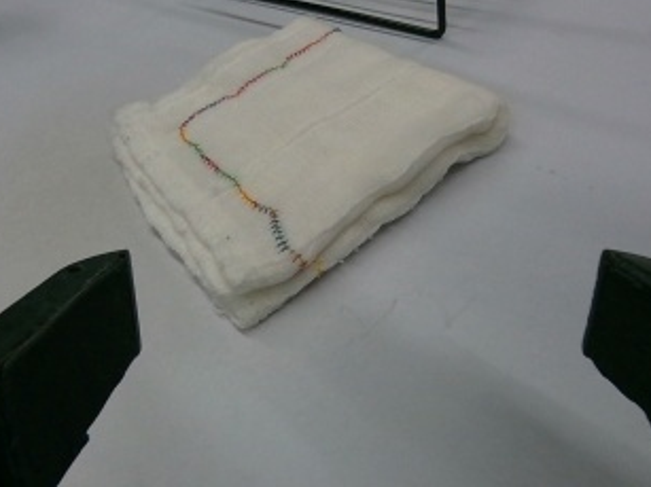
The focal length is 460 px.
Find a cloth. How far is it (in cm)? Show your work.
Location: (297, 147)
Opposite edges: (161, 237), (401, 59)
Size in the image = √((401 − 161)² + (237 − 59)²) = 299 px
Real size ≈ 13.2 cm
Depth = focal length × real size ÷ size in the image = 460 × 13.2 ÷ 299 = 20.3 cm
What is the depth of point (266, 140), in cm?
19.5
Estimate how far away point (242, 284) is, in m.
0.157
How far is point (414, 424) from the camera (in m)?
0.128
